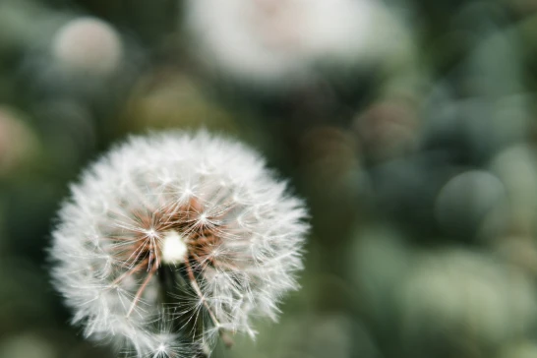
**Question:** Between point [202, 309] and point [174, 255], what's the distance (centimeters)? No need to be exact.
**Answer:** 1 cm

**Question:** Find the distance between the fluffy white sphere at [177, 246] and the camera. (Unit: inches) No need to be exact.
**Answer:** 5 in

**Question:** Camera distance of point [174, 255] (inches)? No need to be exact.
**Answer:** 5 in

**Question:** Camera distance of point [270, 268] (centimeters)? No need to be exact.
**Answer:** 13 cm

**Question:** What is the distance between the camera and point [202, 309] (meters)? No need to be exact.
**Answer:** 0.12 m

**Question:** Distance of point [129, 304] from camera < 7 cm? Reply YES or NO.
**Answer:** NO

